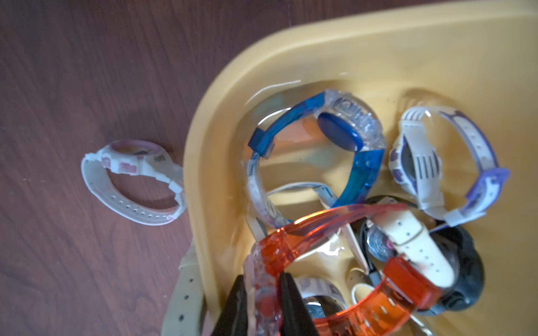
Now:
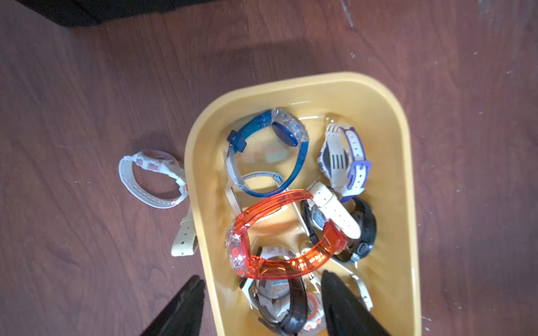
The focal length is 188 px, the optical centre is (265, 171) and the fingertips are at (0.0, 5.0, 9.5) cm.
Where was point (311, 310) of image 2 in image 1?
out of view
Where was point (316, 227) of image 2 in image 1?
[375, 257]
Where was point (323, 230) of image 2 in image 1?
[386, 264]
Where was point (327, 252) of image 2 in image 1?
[405, 307]
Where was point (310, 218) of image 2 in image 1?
[368, 244]
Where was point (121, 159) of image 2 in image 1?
[83, 157]
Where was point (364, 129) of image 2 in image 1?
[481, 113]
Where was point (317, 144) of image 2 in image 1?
[387, 138]
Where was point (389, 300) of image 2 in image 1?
out of view
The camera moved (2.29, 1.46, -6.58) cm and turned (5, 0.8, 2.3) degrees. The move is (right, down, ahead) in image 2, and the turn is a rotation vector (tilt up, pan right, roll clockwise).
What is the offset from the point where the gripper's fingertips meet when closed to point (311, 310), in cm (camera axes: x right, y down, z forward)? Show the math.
Same point in image 1: out of view, so can't triangulate
Depth by eye: about 19.3 cm
Right of the camera: about 4.7 cm
Down from the camera: about 13.4 cm
Offset = (right, down, depth) - fingertips = (4.7, 13.4, 19.3) - (0.0, 5.0, 9.5) = (4.7, 8.4, 9.8) cm
Between the fingers? no
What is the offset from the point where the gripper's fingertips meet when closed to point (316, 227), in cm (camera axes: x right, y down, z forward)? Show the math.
Same point in image 1: (375, 257)
Lens distortion: small
Without the rotation = (375, 257) rotated by (-5, -0.8, -2.3) degrees = (380, 272)
Parallax in x = 380 - 316 = 64 px
Pixels from centre = 380 - 265 = 115 px
Depth = (focal length * move right - pixels from centre * move ahead) / parallax = (188 * 2.29 - 115 * (-6.58)) / 64 = (430.52 - (-756.7)) / 64 = 1187.22 / 64 = 18.6 cm
Right of the camera: about 5.0 cm
Down from the camera: about 5.2 cm
Offset = (right, down, depth) - fingertips = (5.0, 5.2, 18.6) - (0.0, 5.0, 9.5) = (5.0, 0.2, 9.1) cm
Between the fingers? no
